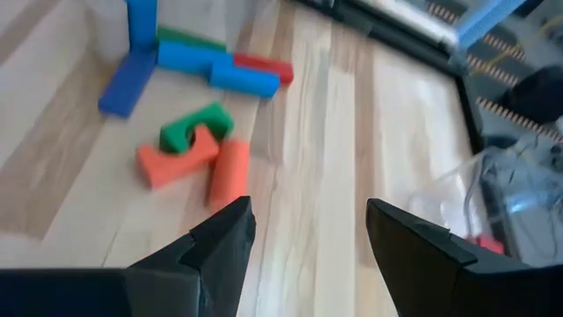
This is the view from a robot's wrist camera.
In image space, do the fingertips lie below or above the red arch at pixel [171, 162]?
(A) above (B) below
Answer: B
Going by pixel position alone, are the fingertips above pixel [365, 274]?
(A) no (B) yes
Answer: B
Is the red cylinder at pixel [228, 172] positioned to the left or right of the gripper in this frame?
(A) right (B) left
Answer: B
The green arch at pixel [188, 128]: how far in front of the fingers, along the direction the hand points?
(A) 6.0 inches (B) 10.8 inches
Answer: A
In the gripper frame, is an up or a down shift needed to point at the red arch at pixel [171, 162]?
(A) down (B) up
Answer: A
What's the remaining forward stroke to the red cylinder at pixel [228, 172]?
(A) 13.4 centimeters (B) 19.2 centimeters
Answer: A
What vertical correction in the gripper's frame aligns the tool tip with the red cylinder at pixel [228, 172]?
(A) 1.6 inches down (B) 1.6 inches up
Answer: A
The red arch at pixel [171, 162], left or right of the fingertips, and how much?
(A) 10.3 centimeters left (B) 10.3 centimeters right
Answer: A
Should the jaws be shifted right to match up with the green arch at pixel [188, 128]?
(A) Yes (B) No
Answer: B
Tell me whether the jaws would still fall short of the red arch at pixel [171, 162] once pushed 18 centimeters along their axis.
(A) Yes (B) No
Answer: B
